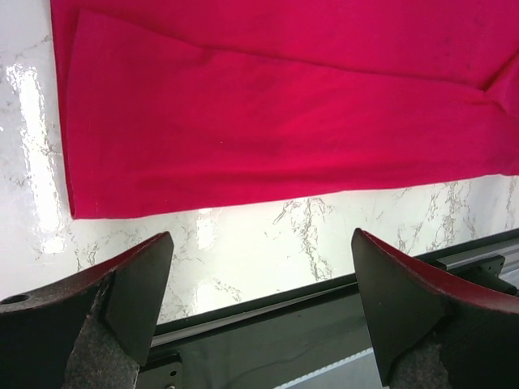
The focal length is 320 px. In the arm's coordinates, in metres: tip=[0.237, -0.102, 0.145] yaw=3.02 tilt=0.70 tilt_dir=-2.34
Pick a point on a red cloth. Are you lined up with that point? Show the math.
Red cloth: at (287, 99)
Where the gripper would land if lowered vertically: (189, 170)
Error right in the image ≈ 0.091 m
Error up in the image ≈ 0.053 m
Image right, in the arm's axes = (cos(yaw), sin(yaw)) = (cos(3.02), sin(3.02)) = (-0.993, 0.121)
Image up, in the arm's axes = (-sin(yaw), cos(yaw)) = (-0.121, -0.993)
Move = error right * image right + error up * image up = 0.091 * (-0.993, 0.121) + 0.053 * (-0.121, -0.993) = (-0.097, -0.042) m
Target = tip + move = (0.237, -0.102) + (-0.097, -0.042) = (0.140, -0.144) m
Length of the move = sqrt((-0.097)^2 + (-0.042)^2) = 0.106 m
Lined up (within 0.02 m)? 0.106 >= 0.02, so no
